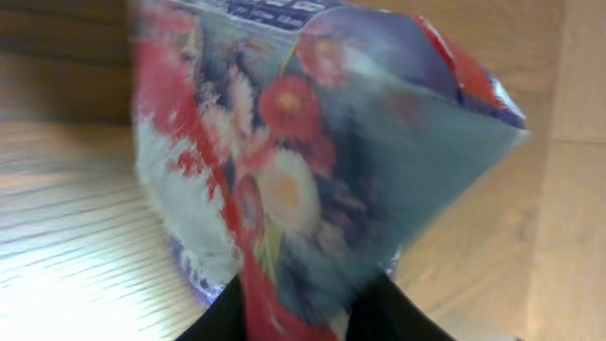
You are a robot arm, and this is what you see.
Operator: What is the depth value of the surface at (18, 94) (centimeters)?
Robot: approximately 11.5 centimetres
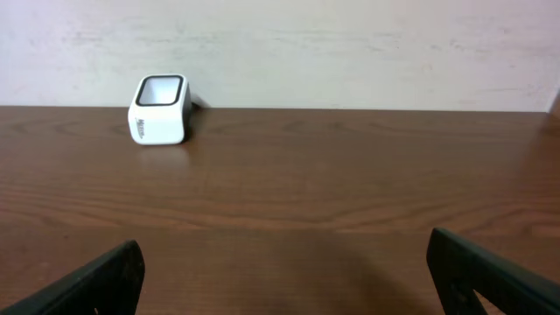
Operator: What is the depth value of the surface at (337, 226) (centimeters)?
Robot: approximately 32.5 centimetres
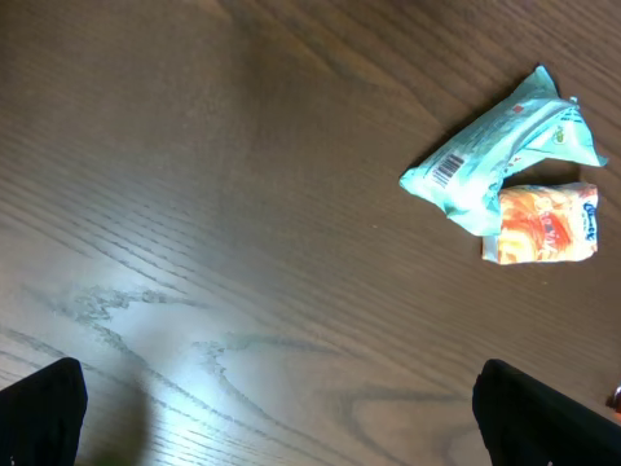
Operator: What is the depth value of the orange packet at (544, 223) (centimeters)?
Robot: approximately 30.3 centimetres
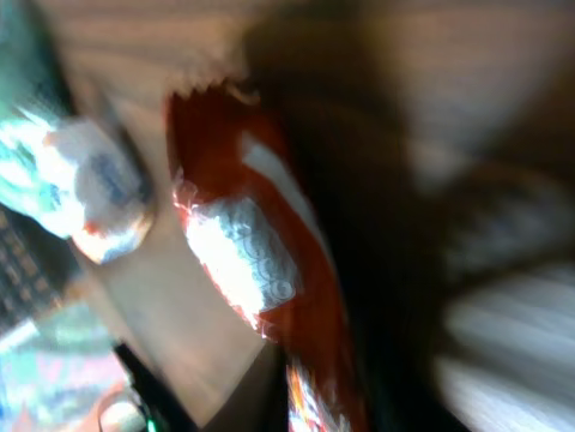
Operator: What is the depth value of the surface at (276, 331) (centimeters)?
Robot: approximately 7.8 centimetres
